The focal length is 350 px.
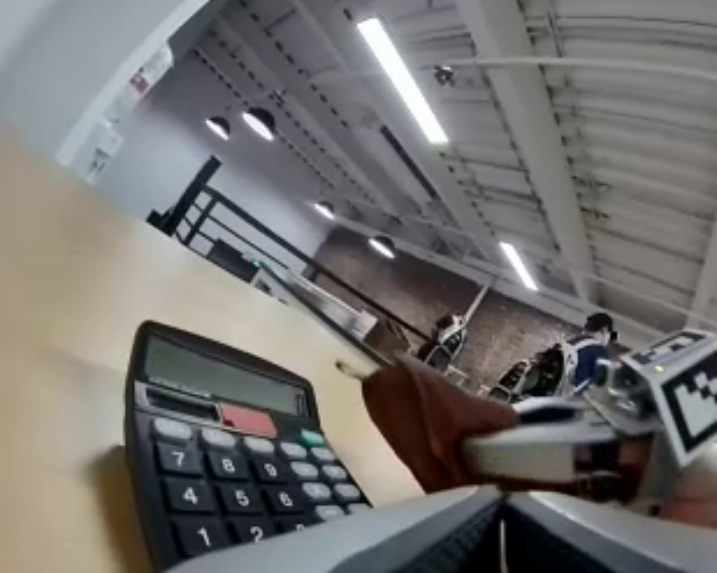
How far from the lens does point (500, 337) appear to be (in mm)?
4812

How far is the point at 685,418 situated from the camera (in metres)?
0.131

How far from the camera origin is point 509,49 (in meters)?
1.975

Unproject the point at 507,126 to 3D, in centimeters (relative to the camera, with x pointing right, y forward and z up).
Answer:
(130.7, 300.8, 158.0)

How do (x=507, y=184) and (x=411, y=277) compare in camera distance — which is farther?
(x=411, y=277)

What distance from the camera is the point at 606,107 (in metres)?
2.001

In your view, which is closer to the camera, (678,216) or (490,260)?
(678,216)

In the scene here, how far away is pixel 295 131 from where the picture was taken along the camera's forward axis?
602.4 centimetres

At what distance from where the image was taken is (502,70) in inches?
83.30

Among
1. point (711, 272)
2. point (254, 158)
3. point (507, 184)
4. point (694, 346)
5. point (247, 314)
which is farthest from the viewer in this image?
point (254, 158)

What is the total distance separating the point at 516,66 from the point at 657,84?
3.223ft

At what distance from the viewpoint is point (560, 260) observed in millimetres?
4096

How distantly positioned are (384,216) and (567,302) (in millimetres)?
3357

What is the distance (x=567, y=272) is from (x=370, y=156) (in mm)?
3476

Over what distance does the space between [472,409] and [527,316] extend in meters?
5.139

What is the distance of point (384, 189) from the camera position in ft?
18.248

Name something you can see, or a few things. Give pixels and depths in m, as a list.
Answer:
- cloth (418,428): 0.217 m
- calculator (226,465): 0.145 m

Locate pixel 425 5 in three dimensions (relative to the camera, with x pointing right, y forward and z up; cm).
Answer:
(34.9, 244.8, 226.7)
